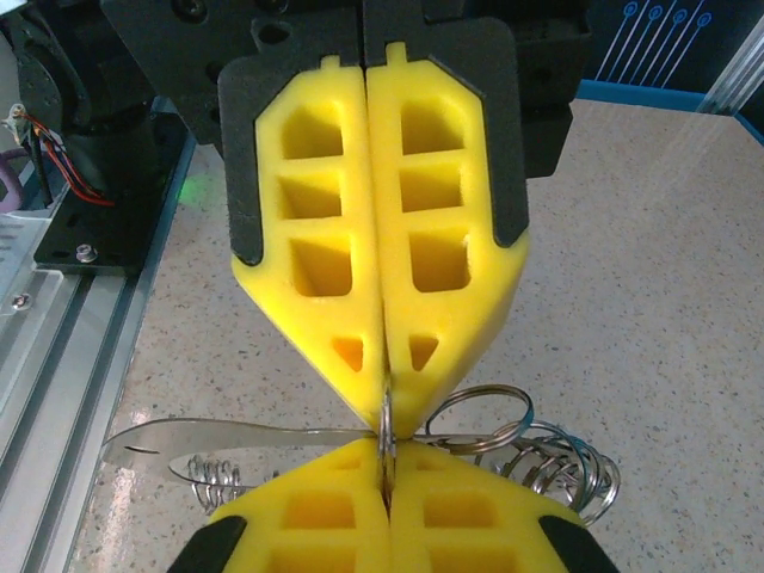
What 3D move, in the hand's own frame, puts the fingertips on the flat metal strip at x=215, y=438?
left 97 millimetres; down 119 millimetres; forward 131 millimetres
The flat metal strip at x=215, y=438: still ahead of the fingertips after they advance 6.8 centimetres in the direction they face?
yes
